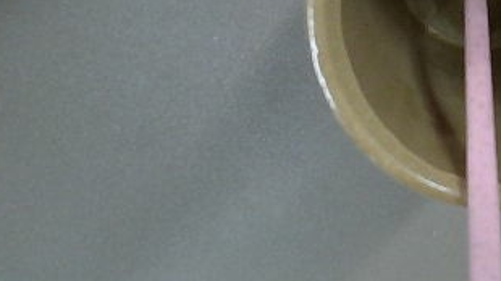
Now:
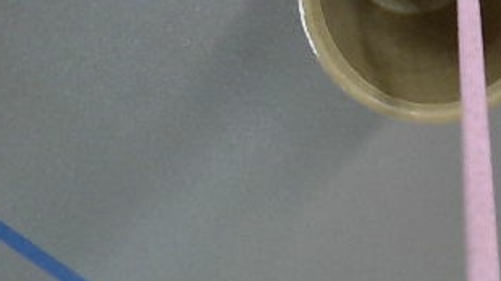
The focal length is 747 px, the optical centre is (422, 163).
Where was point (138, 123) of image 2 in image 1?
[142, 175]
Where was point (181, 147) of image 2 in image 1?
[193, 206]
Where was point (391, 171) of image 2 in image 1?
[448, 245]
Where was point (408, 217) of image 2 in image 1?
out of view
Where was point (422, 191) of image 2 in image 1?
hidden
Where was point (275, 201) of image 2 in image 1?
[304, 275]
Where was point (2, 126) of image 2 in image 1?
out of view
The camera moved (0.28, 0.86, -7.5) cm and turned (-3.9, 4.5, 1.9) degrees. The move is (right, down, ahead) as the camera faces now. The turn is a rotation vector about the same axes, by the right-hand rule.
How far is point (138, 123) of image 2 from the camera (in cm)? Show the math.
In image 1: (142, 175)
Lens distortion: small
Corrected for the turn = (142, 175) rotated by (3.9, -4.5, -1.9) degrees = (72, 134)
Disparity in x = 72 − 138 = -66 px
Pixels from centre = 72 − 422 = -350 px
Depth = (focal length × move right − pixels from centre × move ahead) ÷ disparity = (747 × 0.28 − (-350) × (-7.5)) ÷ (-66) = (209.16 − 2625) ÷ (-66) = -2415.84 ÷ (-66) = 36.6 cm
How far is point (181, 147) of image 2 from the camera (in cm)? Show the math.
In image 1: (193, 206)
Lens distortion: small
Corrected for the turn = (193, 206) rotated by (3.9, -4.5, -1.9) degrees = (128, 164)
Disparity in x = 128 − 181 = -53 px
Pixels from centre = 128 − 422 = -294 px
Depth = (focal length × move right − pixels from centre × move ahead) ÷ disparity = (747 × 0.28 − (-294) × (-7.5)) ÷ (-53) = (209.16 − 2205) ÷ (-53) = -1995.84 ÷ (-53) = 37.7 cm
